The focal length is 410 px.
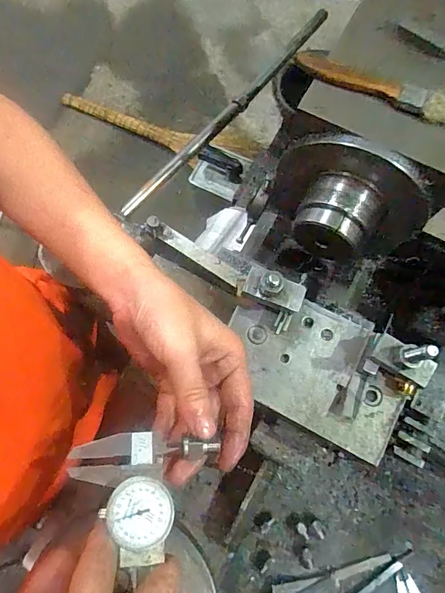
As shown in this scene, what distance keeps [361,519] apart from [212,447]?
0.40 metres

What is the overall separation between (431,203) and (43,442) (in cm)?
37.6

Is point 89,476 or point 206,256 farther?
point 206,256

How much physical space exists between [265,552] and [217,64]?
5.575 ft

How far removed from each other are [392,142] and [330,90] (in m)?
0.07

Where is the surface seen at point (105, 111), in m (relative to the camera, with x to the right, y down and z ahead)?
(-0.437, -0.689, 1.511)

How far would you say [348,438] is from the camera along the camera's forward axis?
1.267ft

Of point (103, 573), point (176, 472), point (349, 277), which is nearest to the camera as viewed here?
point (103, 573)

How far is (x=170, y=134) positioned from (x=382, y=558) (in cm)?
136.3

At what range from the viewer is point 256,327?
41.4cm

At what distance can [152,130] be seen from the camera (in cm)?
149.4

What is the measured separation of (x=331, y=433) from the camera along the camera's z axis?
38.7 centimetres

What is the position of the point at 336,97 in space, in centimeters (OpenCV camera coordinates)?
(9.6, -17.2, 36.8)

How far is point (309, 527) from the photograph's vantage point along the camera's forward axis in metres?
0.53

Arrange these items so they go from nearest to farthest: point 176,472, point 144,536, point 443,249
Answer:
point 144,536 < point 176,472 < point 443,249

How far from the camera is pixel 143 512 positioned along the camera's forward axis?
231mm

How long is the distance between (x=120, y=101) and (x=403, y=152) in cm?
151.2

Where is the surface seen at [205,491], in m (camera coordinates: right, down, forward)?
(-0.020, 0.216, 0.458)

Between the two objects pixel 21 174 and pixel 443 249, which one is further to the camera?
pixel 443 249

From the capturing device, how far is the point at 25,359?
0.958 ft

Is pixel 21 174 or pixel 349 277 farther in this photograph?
pixel 349 277

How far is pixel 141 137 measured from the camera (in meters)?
1.51

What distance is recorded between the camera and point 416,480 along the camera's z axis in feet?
1.87
